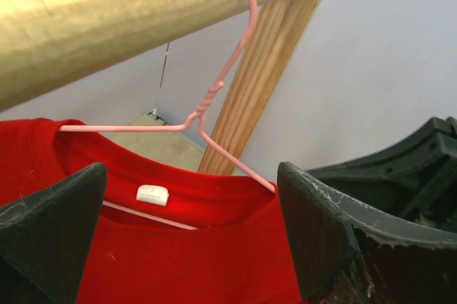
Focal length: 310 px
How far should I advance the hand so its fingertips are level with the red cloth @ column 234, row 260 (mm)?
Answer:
18 millimetres
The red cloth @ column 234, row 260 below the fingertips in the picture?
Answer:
yes
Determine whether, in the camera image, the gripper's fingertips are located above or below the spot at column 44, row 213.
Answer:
above
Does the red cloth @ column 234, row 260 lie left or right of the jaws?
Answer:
right
